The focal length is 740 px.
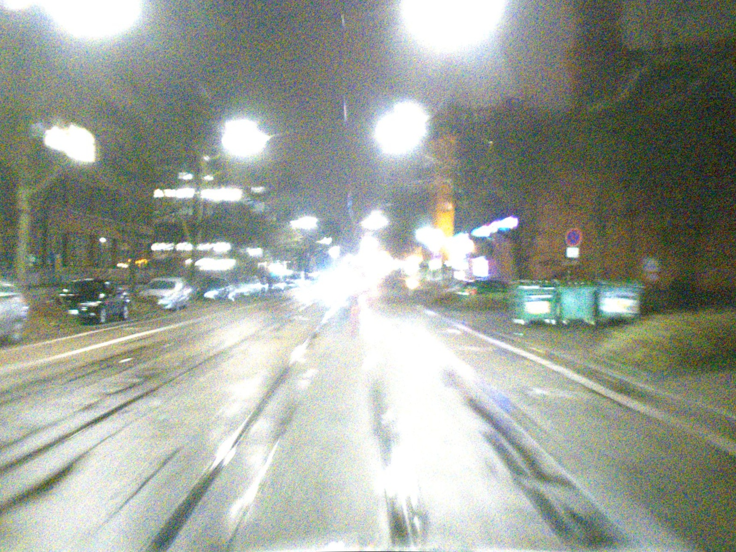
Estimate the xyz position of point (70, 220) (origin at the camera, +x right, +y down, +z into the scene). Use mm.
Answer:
(-22861, -4053, 57279)

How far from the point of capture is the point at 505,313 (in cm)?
3620

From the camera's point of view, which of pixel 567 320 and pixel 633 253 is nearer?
pixel 567 320

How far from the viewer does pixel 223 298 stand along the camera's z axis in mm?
46686

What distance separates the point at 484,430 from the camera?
25.5 ft

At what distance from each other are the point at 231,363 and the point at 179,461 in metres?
7.62

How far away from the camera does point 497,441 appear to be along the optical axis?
24.2 feet

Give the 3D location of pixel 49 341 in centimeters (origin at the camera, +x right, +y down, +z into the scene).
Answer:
(-836, 164, 1958)

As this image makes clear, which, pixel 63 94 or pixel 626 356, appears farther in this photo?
pixel 63 94

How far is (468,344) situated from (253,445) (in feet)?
41.2

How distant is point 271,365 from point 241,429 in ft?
17.5

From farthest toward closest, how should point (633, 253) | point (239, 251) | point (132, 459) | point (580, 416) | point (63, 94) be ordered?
point (239, 251) → point (633, 253) → point (63, 94) → point (580, 416) → point (132, 459)

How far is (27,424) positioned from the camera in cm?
805

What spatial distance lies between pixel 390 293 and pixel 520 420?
57.2 meters

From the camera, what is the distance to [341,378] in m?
11.8

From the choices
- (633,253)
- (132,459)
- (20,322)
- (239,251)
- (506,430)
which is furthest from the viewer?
(239,251)

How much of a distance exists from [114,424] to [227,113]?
35730mm

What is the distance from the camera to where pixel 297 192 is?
57325mm

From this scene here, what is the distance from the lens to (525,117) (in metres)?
39.0

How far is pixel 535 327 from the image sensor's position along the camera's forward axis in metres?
24.5

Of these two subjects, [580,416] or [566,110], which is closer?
[580,416]

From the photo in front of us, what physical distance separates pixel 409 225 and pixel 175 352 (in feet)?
167

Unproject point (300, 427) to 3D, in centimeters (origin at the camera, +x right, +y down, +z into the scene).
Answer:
(-71, 152, 784)
